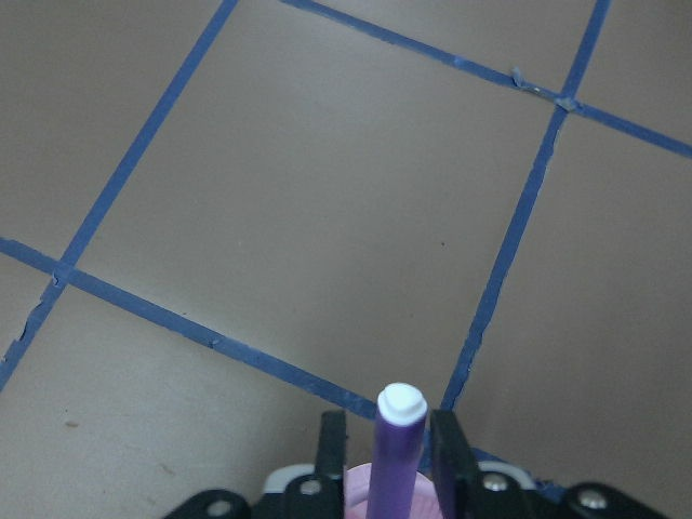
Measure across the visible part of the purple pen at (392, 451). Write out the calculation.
Physical size ≈ 1.4 cm
Endpoints: (374, 449), (418, 454)
Size in the image = √((418 − 374)² + (454 − 449)²) = 44 px
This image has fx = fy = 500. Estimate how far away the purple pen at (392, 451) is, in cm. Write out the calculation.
Depth = focal length × physical size ÷ size in the image = 500 × 1.4 ÷ 44 = 15.9 cm
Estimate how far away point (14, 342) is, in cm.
29.4
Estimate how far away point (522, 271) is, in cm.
31.1
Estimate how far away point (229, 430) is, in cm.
28.3
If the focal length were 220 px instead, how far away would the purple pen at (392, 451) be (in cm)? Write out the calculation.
Depth = focal length × physical size ÷ size in the image = 220 × 1.4 ÷ 44 = 7.0 cm
